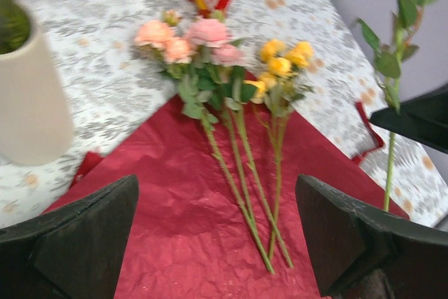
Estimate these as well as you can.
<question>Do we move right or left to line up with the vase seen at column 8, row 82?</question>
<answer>Left</answer>
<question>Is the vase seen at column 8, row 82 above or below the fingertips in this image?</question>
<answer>Above</answer>
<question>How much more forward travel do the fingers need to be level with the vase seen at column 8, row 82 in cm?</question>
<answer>10 cm</answer>
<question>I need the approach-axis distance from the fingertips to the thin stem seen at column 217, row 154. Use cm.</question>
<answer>22 cm</answer>
